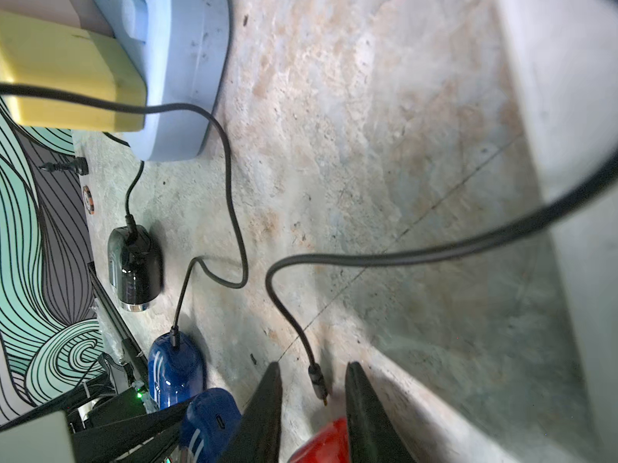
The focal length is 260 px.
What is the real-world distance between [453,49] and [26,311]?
0.676 meters

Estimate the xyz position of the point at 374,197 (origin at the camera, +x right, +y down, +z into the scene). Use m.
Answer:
(0.022, -0.011, 0.089)

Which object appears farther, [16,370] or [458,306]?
[16,370]

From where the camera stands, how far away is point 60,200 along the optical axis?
42.8 cm

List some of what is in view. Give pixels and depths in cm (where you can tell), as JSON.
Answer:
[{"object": "loose plug", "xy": [318, 381], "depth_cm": 12.3}, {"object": "red shaver", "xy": [317, 441], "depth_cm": 10.6}, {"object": "cable", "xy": [373, 257]}]

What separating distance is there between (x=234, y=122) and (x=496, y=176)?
110 millimetres

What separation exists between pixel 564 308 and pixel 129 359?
0.468 m

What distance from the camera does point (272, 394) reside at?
0.078 meters

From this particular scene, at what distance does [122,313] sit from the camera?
0.385m

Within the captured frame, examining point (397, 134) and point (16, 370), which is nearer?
point (397, 134)

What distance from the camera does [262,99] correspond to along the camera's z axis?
0.367ft

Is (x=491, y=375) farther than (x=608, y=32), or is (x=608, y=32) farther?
(x=491, y=375)

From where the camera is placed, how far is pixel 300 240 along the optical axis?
11.5 centimetres

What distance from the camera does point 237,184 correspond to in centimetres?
13.6

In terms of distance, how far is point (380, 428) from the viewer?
66 millimetres

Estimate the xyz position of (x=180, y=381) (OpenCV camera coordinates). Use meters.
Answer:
(-0.100, 0.110, 0.204)

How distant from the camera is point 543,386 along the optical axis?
0.069 metres

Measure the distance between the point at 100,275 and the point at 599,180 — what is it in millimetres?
566
